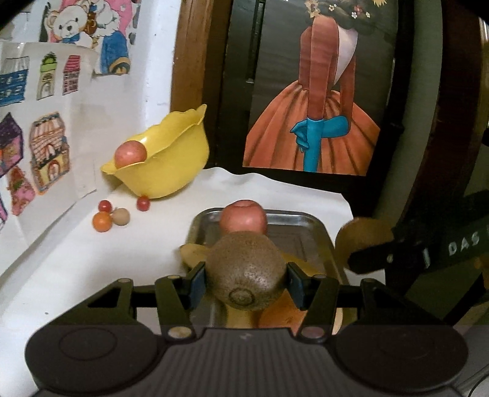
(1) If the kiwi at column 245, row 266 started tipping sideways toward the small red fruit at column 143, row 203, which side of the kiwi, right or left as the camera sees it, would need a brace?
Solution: left
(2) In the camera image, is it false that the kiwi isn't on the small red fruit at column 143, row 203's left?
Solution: no
